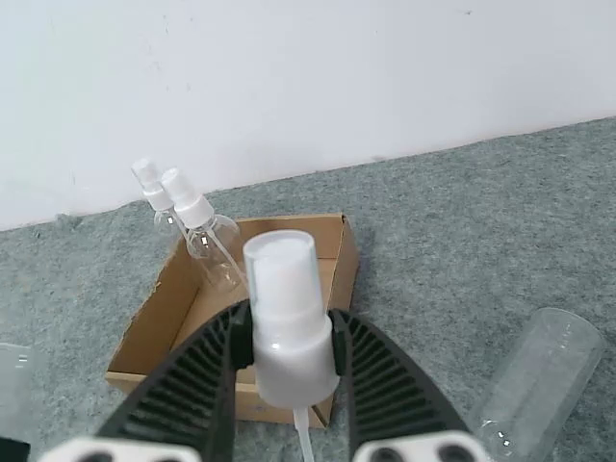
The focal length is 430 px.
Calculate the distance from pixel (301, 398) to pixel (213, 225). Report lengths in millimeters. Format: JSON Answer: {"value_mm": 290}
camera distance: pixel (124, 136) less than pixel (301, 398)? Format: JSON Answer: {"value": false}
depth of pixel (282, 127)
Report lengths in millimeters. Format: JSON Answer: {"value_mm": 593}
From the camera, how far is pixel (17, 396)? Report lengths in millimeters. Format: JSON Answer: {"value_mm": 477}
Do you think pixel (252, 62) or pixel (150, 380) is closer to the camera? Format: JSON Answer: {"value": "pixel (150, 380)"}
